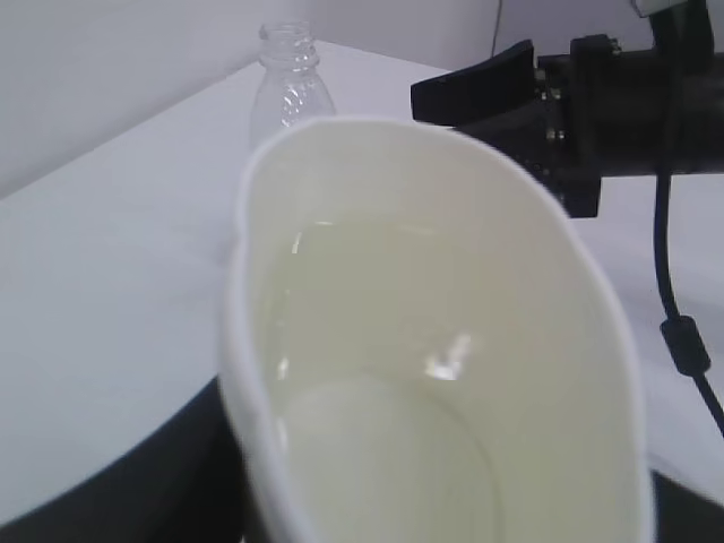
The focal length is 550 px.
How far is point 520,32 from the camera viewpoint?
150.5 cm

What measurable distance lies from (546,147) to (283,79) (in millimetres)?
152

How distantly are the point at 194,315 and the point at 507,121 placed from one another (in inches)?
9.74

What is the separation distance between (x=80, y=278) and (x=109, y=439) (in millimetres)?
142

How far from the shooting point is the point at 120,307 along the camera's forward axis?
387mm

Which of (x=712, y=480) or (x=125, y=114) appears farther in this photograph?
(x=125, y=114)

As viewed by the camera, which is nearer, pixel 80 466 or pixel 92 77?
pixel 80 466

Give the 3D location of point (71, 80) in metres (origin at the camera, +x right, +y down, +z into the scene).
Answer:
(-0.263, -0.156, 0.510)

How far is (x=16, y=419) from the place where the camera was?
0.320 metres

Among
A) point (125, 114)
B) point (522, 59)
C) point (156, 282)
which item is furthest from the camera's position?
point (125, 114)

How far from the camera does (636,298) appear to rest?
1.341 ft

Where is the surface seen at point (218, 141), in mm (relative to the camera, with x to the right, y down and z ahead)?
(-144, -112, 562)

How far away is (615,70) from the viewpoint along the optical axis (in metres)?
0.246

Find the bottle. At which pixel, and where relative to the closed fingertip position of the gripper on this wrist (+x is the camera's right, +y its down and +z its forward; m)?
(289, 79), offset (-0.043, -0.129, 0.193)

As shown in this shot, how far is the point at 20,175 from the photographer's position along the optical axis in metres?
0.505

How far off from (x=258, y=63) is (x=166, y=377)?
48.4cm

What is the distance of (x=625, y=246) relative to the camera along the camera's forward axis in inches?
17.88

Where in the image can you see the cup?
(430, 341)

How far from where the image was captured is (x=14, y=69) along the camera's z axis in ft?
1.498
